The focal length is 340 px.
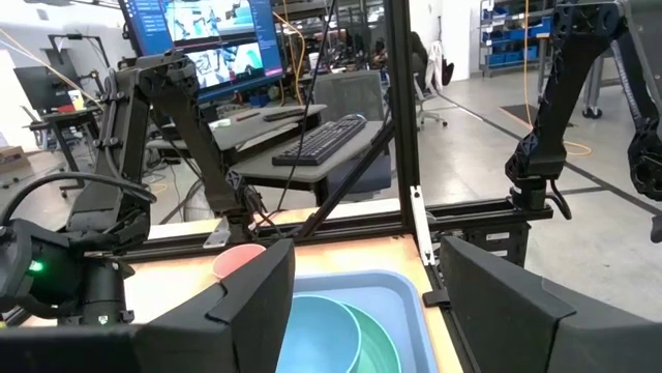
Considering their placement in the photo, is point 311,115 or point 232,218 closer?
point 232,218

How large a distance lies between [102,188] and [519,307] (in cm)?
43.5

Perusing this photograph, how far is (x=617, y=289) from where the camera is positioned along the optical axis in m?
1.597

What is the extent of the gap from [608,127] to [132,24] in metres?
4.602

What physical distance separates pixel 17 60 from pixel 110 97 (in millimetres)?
4686

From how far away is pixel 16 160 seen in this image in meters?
4.466

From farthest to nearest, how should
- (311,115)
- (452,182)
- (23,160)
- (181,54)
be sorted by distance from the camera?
(23,160) → (452,182) → (311,115) → (181,54)

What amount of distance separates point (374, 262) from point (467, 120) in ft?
14.985

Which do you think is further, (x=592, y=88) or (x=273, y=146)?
(x=592, y=88)

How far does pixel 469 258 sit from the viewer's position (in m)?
0.088

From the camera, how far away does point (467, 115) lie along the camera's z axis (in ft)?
16.109

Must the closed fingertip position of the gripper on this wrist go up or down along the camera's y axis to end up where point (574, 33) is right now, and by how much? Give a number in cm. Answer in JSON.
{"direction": "up", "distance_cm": 24.8}

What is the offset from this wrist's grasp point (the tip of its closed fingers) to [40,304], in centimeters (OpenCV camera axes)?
(-27.2, 8.3, 18.6)

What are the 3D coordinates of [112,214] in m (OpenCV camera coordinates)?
(-0.243, 0.027, 0.364)

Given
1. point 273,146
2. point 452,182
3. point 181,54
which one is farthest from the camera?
point 452,182

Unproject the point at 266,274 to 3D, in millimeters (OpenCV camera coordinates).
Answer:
(-16, 20, 80)

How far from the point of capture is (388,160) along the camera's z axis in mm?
2260

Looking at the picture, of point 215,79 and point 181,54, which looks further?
point 215,79

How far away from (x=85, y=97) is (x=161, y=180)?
127.9cm

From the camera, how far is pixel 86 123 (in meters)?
4.129

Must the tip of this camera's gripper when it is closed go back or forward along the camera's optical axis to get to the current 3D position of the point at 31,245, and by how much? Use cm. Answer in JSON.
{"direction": "forward", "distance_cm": 17.8}

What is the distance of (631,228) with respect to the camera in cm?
201.9

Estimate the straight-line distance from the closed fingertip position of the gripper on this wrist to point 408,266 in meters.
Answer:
0.516

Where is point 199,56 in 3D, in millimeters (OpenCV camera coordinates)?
(-491, -486, 1214)

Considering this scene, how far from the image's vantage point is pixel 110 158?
0.396 m

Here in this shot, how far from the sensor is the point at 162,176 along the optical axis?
4249 mm

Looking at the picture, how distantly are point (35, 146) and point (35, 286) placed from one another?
5.716 m
